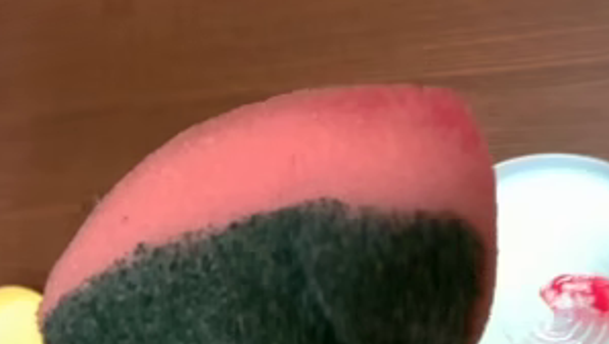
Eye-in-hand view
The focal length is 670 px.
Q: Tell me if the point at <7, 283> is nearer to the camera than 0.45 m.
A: no
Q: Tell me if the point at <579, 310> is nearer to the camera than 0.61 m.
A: yes
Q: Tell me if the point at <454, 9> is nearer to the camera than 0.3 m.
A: no
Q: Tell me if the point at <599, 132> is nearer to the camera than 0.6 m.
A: yes
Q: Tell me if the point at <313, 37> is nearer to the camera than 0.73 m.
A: yes
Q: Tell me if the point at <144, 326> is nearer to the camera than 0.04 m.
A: no
